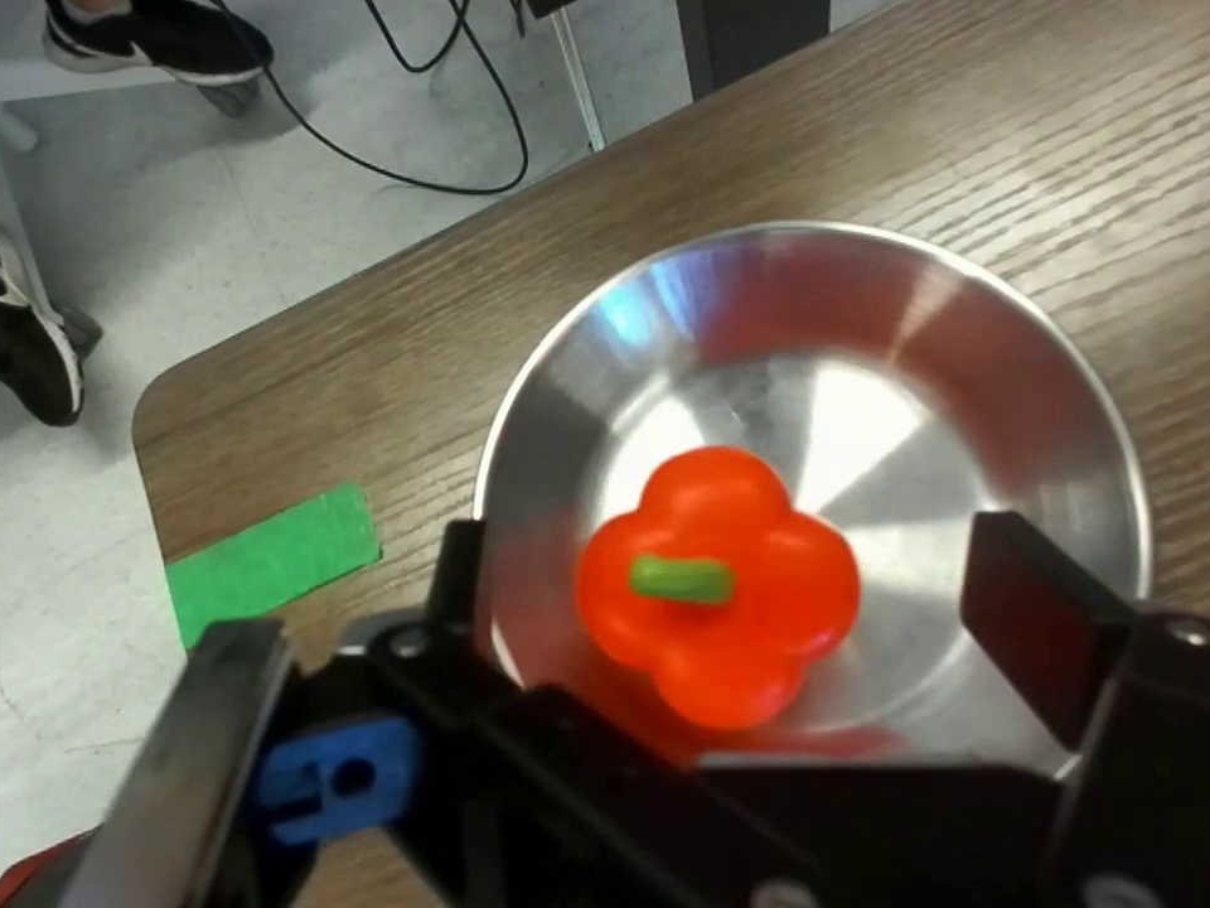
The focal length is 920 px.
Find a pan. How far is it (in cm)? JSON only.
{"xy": [871, 468], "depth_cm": 21.5}
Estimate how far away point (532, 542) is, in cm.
21.4
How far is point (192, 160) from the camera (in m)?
1.079
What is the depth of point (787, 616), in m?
0.163
